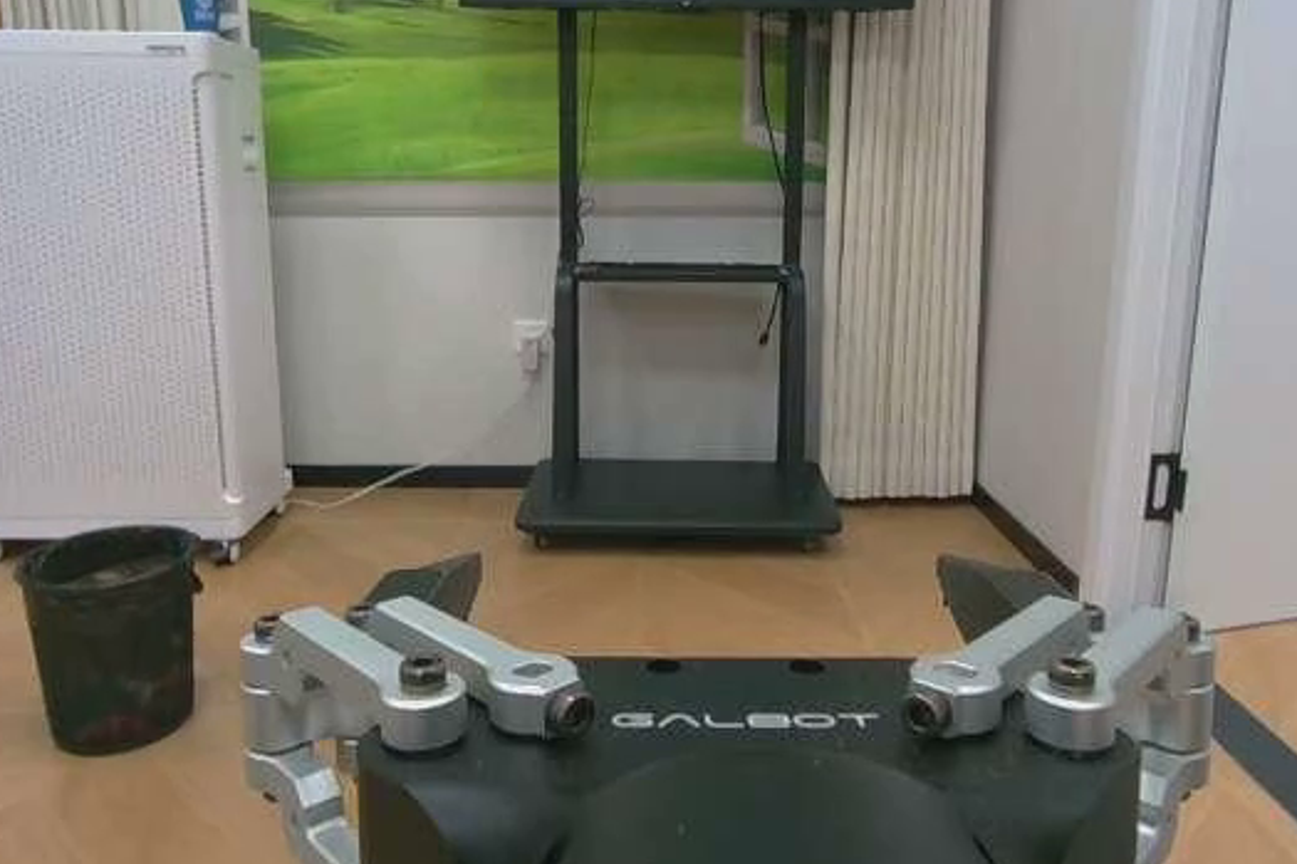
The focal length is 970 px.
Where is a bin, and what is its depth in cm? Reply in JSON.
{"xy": [112, 635], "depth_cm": 130.3}
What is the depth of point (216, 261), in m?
1.861
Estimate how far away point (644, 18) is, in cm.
225.5
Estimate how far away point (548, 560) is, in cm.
201.7
